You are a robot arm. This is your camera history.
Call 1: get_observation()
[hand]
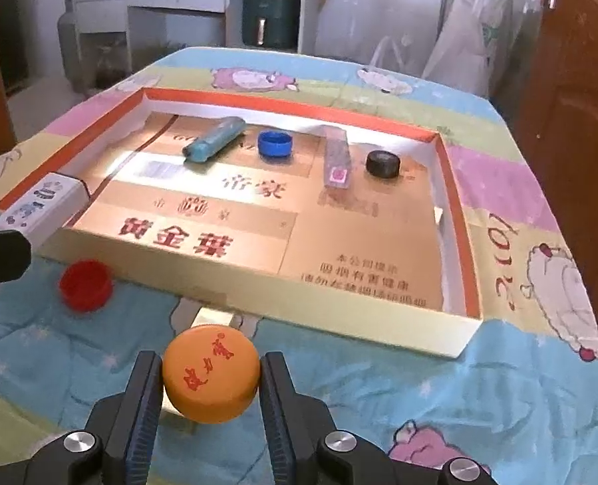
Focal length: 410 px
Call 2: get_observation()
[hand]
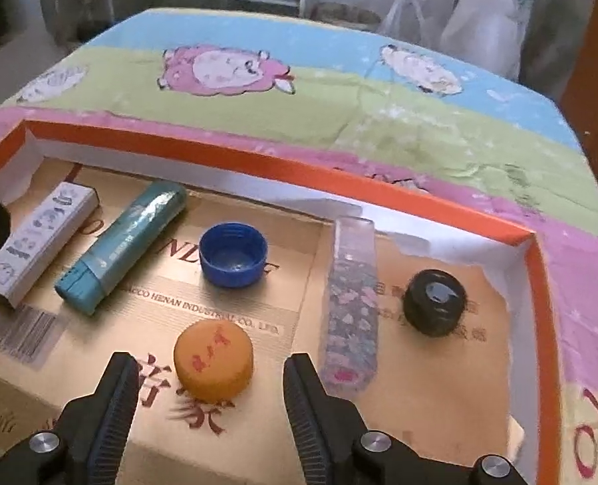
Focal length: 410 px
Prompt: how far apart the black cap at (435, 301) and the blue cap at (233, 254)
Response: 9.3 centimeters.

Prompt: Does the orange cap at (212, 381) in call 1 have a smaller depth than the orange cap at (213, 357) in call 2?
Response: Yes.

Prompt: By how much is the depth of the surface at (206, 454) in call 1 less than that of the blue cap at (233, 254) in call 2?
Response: 2.9 centimeters.

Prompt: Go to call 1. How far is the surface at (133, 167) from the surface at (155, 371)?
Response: 24.5 centimeters.

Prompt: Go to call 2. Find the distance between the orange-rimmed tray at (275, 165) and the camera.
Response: 19.8 centimeters.

